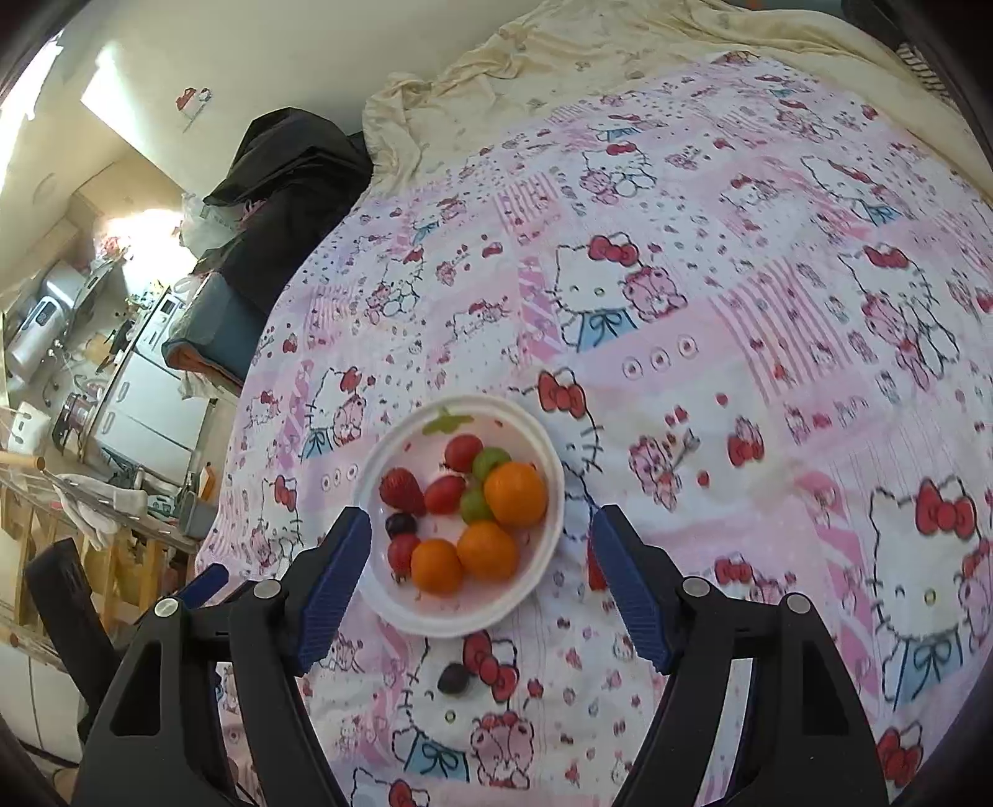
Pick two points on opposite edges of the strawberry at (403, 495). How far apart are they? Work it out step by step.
True size ≈ 3.4 cm
Edges: (398, 510), (411, 473)
Apparent size = √((411 − 398)² + (510 − 473)²) = 39 px
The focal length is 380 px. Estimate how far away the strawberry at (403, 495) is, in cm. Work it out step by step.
Distance = focal length × true size / apparent size = 380 × 3.4 / 39 = 33.1 cm
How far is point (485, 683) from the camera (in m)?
0.213
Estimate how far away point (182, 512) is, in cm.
131.3
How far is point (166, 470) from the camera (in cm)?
185.4
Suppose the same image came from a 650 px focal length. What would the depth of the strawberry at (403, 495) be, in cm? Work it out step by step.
Distance = focal length × true size / apparent size = 650 × 3.4 / 39 = 56.7 cm
